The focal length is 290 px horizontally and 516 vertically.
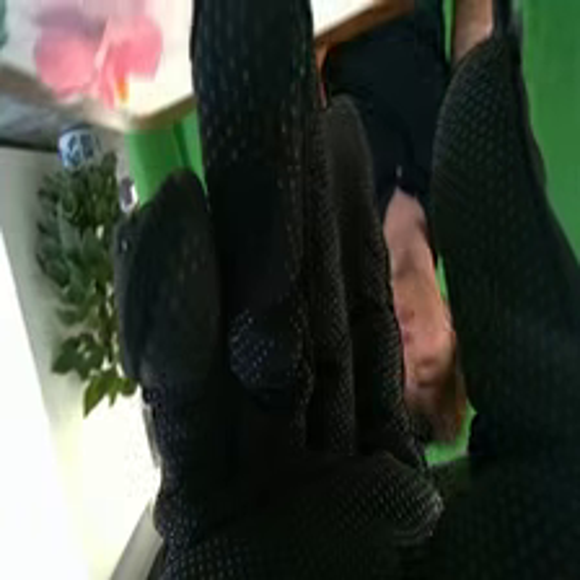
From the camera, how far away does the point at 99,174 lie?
252.3cm

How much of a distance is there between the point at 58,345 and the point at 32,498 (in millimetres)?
714

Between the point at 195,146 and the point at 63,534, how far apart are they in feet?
7.93

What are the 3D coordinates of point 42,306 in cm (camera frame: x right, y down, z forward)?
(-208.1, 8.6, 241.2)

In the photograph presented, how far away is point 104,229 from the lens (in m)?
2.60

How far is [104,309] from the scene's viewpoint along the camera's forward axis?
275.3 centimetres

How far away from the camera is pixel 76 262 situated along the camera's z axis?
8.282 feet

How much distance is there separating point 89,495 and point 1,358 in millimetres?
954

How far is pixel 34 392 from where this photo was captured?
234.7 centimetres

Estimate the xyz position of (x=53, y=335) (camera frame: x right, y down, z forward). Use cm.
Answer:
(-204.7, 22.6, 247.5)

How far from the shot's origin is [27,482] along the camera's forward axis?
2.38 m

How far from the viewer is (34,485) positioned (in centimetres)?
239.6

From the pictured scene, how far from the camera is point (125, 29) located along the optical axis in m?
0.20

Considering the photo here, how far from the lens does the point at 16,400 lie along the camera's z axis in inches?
91.21

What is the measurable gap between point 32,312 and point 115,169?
908mm

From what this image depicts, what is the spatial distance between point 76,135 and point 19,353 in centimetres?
106.9

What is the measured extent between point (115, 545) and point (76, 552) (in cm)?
43.7

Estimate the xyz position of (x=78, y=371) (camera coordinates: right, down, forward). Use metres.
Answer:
(-1.963, 0.430, 2.663)
